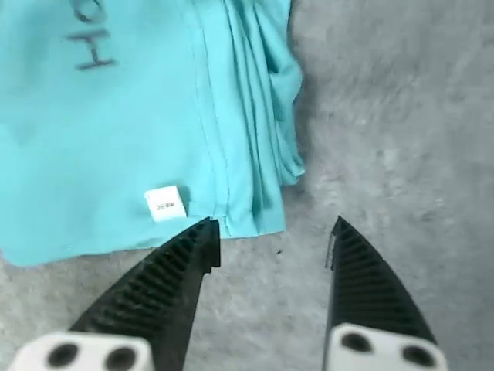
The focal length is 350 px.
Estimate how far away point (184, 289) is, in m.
0.097
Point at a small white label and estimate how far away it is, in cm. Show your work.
Position in the image: (165, 205)
Edge pixels: (161, 188), (168, 219)
Apparent size = √((168 - 161)² + (219 - 188)²) = 32 px
Real size ≈ 1.6 cm
Depth = focal length · real size / apparent size = 350 · 1.6 / 32 = 17.5 cm
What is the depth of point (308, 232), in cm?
19.4
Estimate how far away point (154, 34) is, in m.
0.161
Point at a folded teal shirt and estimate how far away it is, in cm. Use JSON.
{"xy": [116, 115], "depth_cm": 16.9}
